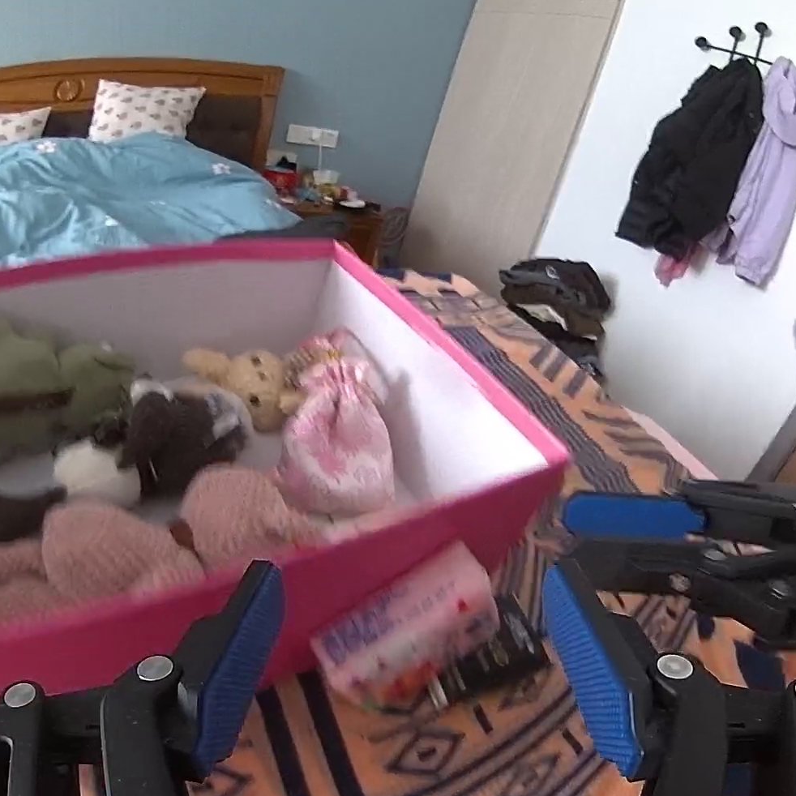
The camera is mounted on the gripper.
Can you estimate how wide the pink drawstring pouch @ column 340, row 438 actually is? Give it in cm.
6.2 cm
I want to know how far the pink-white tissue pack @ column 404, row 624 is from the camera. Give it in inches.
7.1 in
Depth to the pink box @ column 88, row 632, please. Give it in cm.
10.5 cm
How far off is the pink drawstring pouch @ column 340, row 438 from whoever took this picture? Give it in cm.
28.7 cm
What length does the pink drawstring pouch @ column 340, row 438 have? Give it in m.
0.092 m
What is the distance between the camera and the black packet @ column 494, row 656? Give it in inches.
9.0 in
